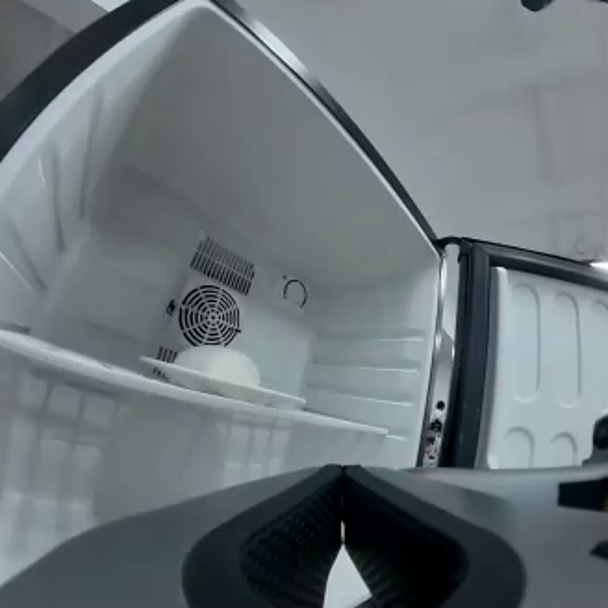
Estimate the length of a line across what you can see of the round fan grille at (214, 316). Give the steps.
Real size ≈ 7.7 cm
Edge pixels: (178, 316), (240, 316)
Apparent size = 240 - 178 = 62 px
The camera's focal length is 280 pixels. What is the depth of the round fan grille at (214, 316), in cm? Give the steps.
Distance = focal length * real size / apparent size = 280 * 7.7 / 62 = 34.8 cm
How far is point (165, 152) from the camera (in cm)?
23.5
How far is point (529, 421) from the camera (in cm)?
27.0
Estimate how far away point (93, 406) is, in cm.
23.1
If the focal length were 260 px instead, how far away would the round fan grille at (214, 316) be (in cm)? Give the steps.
Distance = focal length * real size / apparent size = 260 * 7.7 / 62 = 32.3 cm
